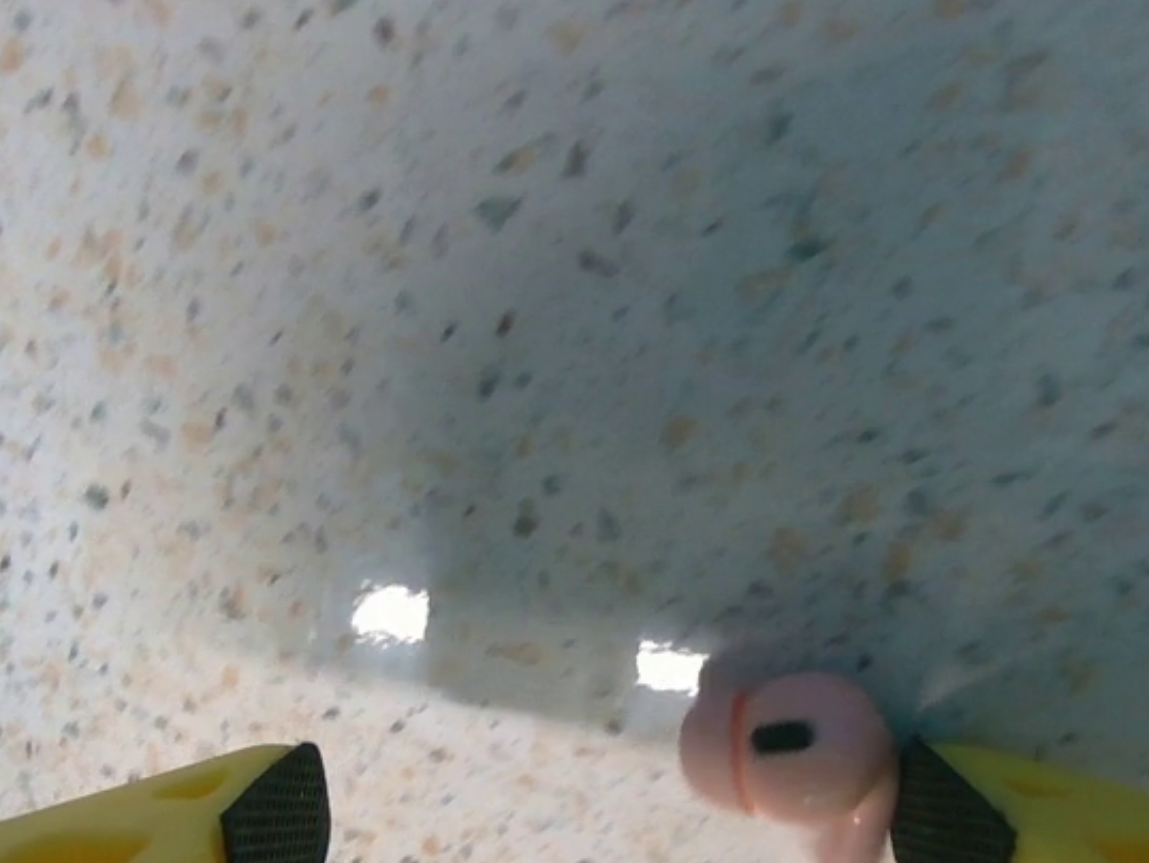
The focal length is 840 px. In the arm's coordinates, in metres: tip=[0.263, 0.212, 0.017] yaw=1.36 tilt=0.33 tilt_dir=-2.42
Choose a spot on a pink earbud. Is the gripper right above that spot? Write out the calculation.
Pink earbud: pixel (789, 757)
Spot straight below the gripper: (626, 742)
Error right in the image ≈ 0.019 m
Error up in the image ≈ 0.007 m
Image right, in the arm's axes = (cos(yaw), sin(yaw)) = (cos(1.36), sin(1.36)) = (0.209, 0.978)
Image up, in the arm's axes = (-sin(yaw), cos(yaw)) = (-0.978, 0.209)
Move = error right × image right + error up × image up = 0.019 × (0.209, 0.978) + 0.007 × (-0.978, 0.209) = (-0.003, 0.020) m
Target = tip + move = (0.263, 0.212) + (-0.003, 0.020) = (0.260, 0.232) m
Distance to move = √((-0.003)² + 0.020²) = 0.02022 m
Lined up (within 0.02 m)? 0.02022 ≥ 0.02, so no
